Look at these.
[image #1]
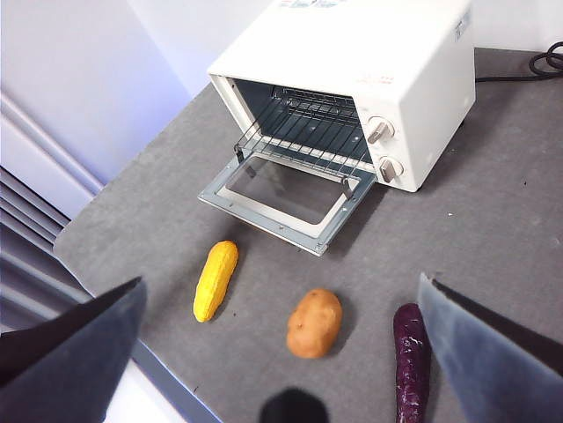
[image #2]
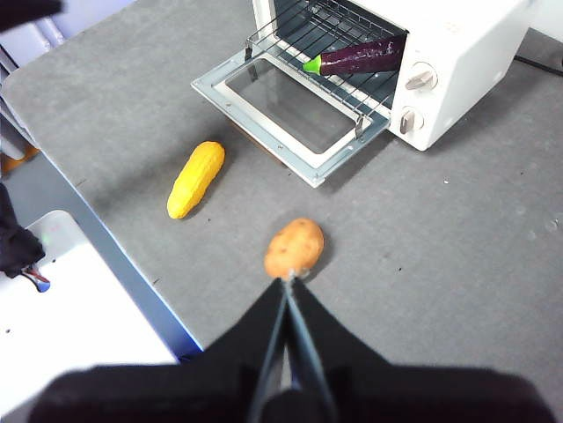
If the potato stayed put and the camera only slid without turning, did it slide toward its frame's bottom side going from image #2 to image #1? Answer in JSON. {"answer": "no"}
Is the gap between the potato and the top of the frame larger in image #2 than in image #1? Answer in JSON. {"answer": "no"}
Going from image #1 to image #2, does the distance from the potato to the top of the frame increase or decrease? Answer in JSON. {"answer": "decrease"}
